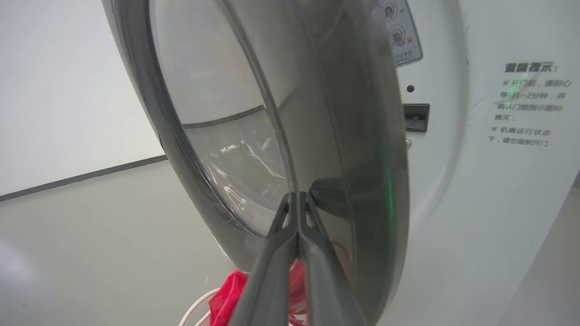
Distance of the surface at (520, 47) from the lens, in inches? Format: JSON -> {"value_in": 4.4}
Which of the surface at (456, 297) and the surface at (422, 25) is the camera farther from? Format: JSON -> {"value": "surface at (456, 297)"}
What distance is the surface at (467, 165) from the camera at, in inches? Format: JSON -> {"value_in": 6.5}
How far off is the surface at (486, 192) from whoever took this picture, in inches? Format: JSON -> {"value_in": 6.3}
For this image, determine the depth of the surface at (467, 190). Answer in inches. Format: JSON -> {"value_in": 6.7}
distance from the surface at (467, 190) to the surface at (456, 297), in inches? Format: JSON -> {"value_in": 5.3}
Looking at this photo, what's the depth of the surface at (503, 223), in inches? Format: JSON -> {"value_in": 6.5}
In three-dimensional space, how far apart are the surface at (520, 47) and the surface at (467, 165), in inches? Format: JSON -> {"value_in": 3.2}
